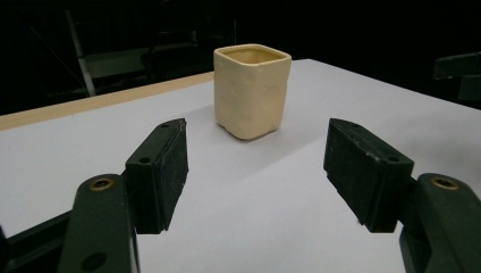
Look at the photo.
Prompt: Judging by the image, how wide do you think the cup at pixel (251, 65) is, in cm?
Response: 9.7 cm

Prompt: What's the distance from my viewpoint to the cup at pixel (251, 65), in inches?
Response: 11.1 in

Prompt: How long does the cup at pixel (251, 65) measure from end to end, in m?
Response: 0.137 m

